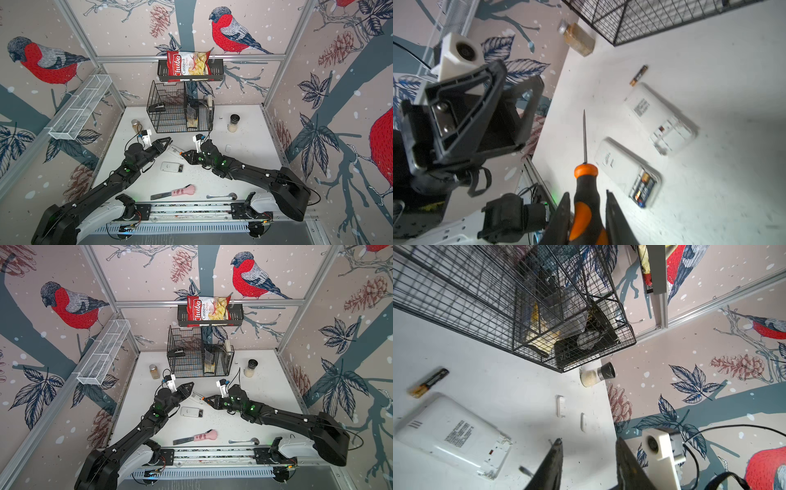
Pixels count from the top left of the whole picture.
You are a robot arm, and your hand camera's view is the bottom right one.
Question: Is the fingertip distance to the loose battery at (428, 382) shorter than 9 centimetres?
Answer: No

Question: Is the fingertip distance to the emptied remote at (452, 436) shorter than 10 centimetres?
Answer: No

